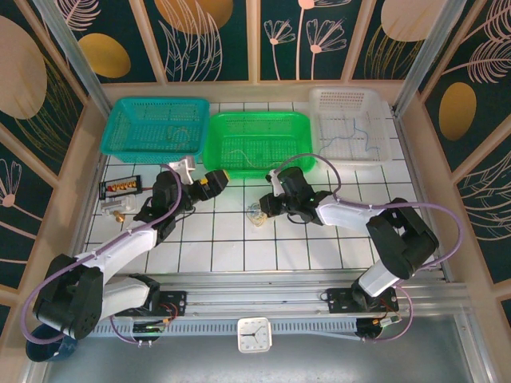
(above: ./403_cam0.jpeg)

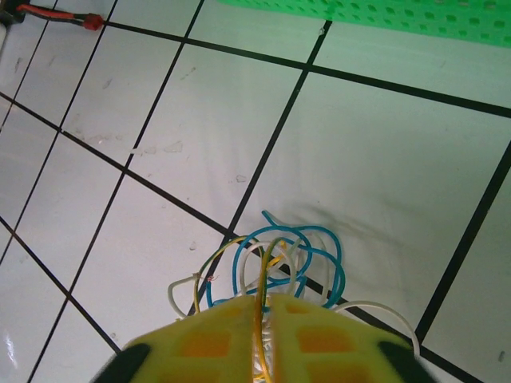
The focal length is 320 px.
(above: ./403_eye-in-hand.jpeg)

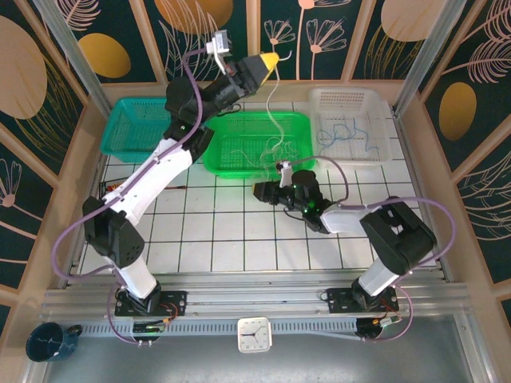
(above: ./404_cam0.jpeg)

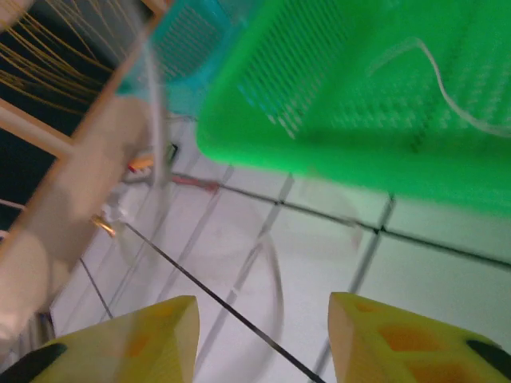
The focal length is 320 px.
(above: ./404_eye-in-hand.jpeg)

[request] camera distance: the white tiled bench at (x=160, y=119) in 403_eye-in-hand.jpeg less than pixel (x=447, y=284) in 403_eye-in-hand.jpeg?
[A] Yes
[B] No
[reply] [B]
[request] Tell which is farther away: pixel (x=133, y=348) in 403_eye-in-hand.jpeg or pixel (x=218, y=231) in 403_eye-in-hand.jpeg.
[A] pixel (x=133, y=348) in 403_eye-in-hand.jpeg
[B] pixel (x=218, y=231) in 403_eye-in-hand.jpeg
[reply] [B]
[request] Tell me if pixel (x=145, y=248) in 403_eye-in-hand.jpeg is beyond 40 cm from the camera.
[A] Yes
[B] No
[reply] [B]
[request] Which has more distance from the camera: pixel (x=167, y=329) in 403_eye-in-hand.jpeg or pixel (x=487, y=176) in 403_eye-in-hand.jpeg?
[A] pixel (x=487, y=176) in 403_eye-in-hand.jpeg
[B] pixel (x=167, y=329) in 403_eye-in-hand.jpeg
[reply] [A]
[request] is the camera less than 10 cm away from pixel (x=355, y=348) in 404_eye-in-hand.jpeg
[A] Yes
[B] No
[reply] [A]
